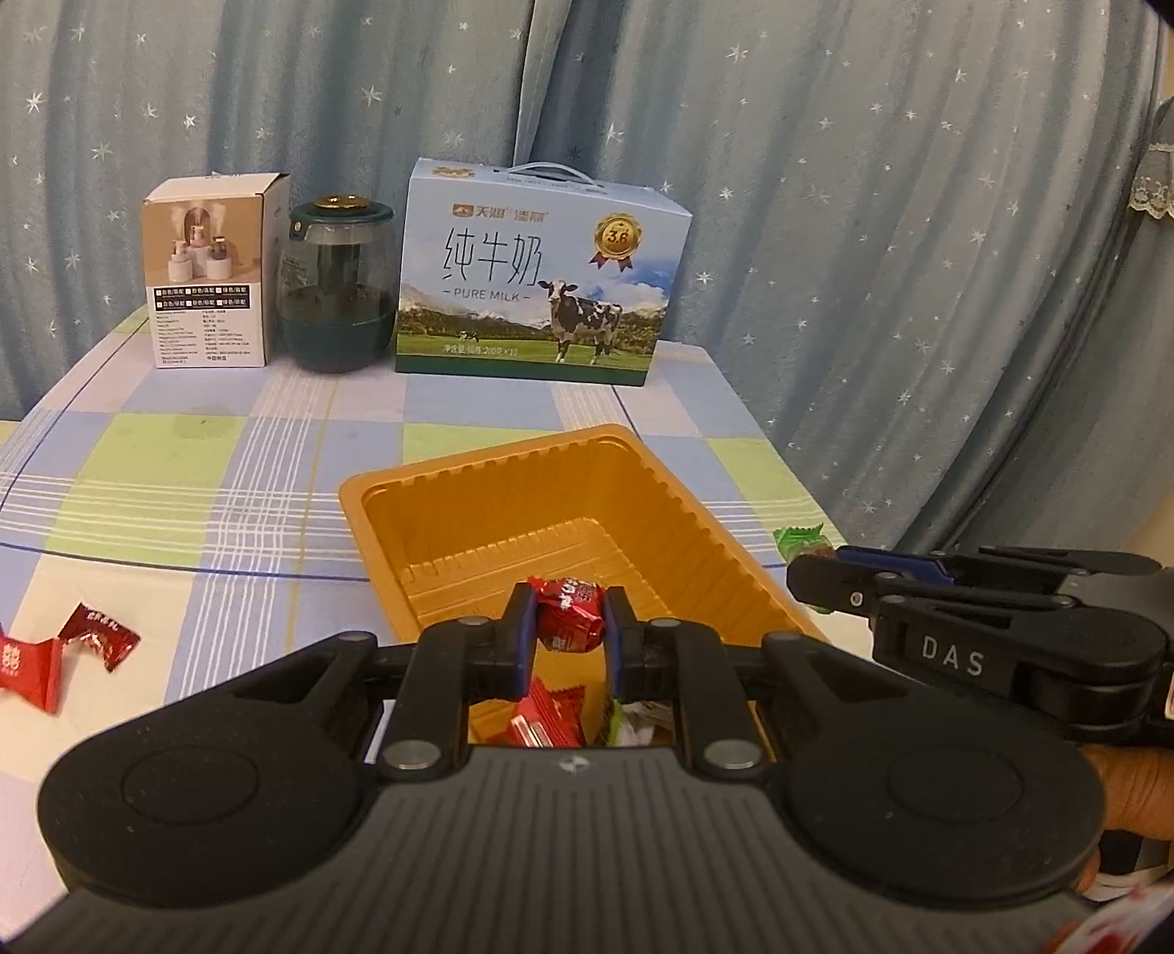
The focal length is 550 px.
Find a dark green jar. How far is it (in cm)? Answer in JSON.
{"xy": [337, 287], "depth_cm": 45.8}
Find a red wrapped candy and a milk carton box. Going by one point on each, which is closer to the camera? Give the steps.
Red wrapped candy: at (569, 613), depth ≈ 13.7 cm
Milk carton box: at (540, 293), depth ≈ 51.6 cm
Depths: 13.7 < 51.6
Closer: red wrapped candy
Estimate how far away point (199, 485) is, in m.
0.355
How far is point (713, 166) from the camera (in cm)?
64.1
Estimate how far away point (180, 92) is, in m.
0.434
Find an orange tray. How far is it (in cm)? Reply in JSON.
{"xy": [469, 505], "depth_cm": 35.2}
